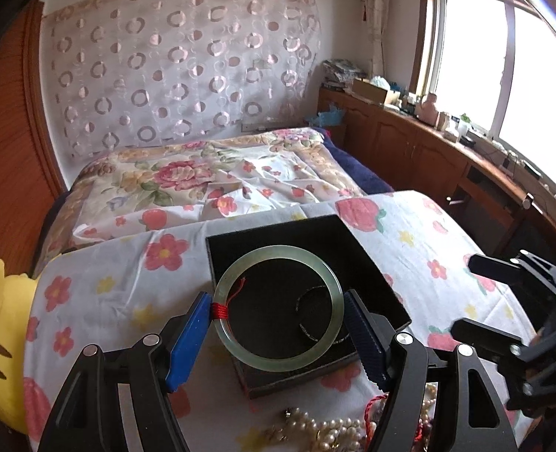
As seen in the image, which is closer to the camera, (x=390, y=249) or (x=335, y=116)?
(x=390, y=249)

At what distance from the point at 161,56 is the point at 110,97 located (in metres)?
0.51

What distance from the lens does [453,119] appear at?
1.11m

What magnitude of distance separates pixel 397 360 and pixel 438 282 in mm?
234

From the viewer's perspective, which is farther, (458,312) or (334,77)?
(334,77)

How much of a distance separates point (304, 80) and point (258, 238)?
204.1cm

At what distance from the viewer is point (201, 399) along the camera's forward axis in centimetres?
13.2

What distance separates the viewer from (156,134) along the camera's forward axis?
1.59 meters

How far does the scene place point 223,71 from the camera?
1478 mm

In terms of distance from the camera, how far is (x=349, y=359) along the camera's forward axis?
132 millimetres

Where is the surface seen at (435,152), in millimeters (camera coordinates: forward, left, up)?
(1053, -924, 440)

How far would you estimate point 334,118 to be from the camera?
1.65 meters

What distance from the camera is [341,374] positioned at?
0.16 meters

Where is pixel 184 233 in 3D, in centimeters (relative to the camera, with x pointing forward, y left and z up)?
(26.6, 11.6, -0.9)

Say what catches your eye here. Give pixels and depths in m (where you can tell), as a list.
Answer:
- dark metal cuff bracelet [308,333]
- pale green jade bangle [330,280]
- open black box [352,272]: 0.201 m
- wooden cabinet [445,161]: 1.006 m
- yellow plush toy [1,328]

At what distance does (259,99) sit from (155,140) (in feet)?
3.11

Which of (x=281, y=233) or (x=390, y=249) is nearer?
(x=281, y=233)

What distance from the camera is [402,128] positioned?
1.23 meters
